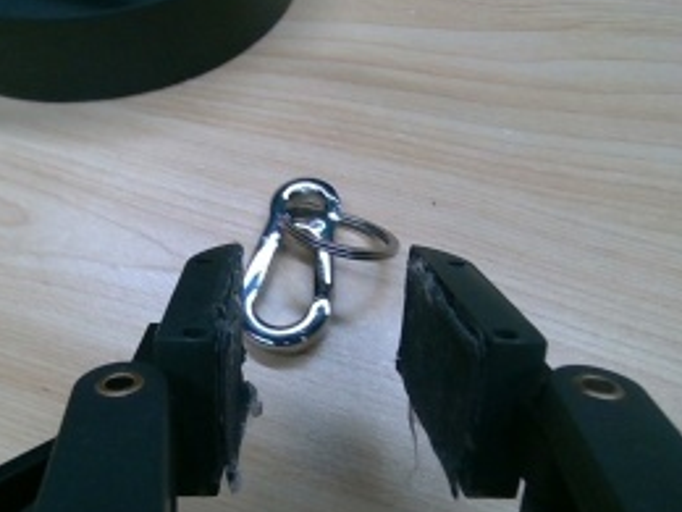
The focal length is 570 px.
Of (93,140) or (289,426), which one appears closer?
(289,426)

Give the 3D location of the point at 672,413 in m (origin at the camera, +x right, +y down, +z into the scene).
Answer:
(0.073, 0.035, 0.134)

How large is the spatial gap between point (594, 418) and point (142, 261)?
0.364 feet

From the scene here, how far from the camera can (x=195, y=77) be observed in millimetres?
181

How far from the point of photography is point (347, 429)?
124 millimetres

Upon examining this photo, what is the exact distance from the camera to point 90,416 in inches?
2.38

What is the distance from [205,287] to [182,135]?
0.096 m

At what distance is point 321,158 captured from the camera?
16.7 cm

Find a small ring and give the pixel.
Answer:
(360, 237)

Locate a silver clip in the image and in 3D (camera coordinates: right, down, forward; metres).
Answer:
(292, 266), at (-0.013, 0.003, 0.146)

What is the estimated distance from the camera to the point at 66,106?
0.557 ft

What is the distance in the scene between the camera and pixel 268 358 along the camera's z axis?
5.16 inches

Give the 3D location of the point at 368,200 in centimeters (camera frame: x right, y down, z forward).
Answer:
(0.7, -1.5, 16.0)

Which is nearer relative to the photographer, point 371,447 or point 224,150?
point 371,447

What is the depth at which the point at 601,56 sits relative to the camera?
20.4cm

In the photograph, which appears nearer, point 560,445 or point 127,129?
point 560,445

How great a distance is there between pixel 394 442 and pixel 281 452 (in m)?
0.024

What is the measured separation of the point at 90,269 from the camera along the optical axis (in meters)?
0.139

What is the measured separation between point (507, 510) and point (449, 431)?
0.154ft
